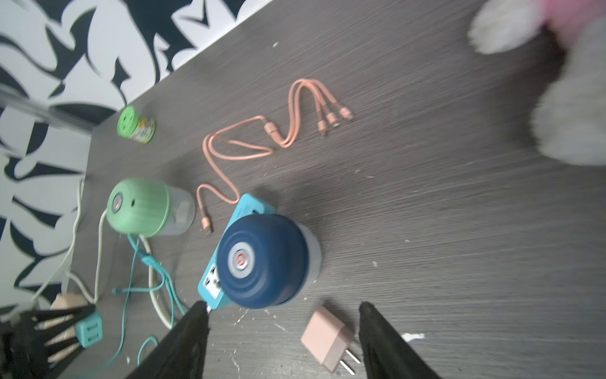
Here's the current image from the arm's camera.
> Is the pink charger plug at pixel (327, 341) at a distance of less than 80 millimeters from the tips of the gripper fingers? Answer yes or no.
No.
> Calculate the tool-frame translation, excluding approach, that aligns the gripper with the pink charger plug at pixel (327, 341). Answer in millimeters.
right: 38, then down: 150
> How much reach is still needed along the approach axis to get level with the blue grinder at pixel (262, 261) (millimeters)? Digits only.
75
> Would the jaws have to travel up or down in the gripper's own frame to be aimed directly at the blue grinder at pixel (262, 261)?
down
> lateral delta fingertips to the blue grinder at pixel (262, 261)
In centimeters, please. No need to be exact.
left: 3
